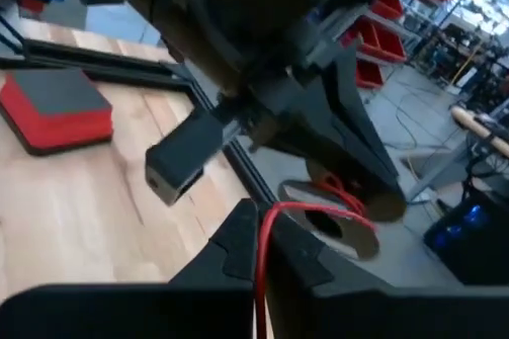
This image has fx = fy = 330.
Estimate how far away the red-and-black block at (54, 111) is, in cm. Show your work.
Physical size ≈ 13.0 cm
Opposite edges: (0, 113), (110, 110)
Apparent size = √((110 − 0)² + (113 − 110)²) = 110 px
Depth = focal length × physical size ÷ apparent size = 330 × 13.0 ÷ 110 = 39.0 cm
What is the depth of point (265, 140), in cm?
17.1
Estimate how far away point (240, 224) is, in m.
0.09
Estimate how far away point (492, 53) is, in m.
4.32
